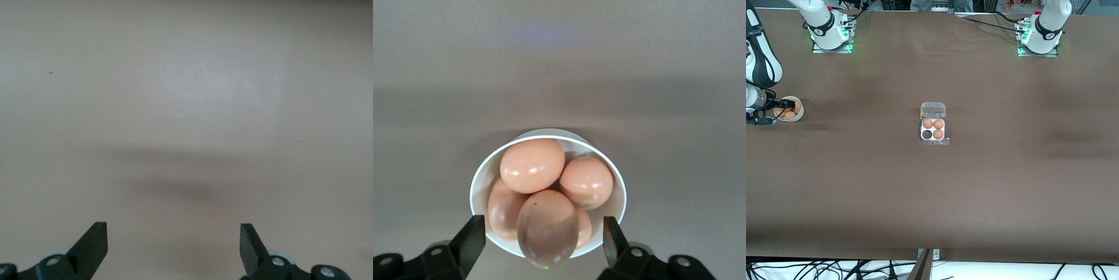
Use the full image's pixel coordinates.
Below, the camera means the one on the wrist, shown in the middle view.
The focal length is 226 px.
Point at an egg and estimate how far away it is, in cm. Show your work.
Pixel: (548, 228)
Opposite edges: (547, 190), (547, 267)
Apparent size = 267 - 190 = 77 px
Actual size ≈ 4.8 cm
Depth = focal length · actual size / apparent size = 226 · 4.8 / 77 = 14.1 cm
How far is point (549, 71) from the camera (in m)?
0.175
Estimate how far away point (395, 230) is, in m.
0.235
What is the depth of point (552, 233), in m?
0.137
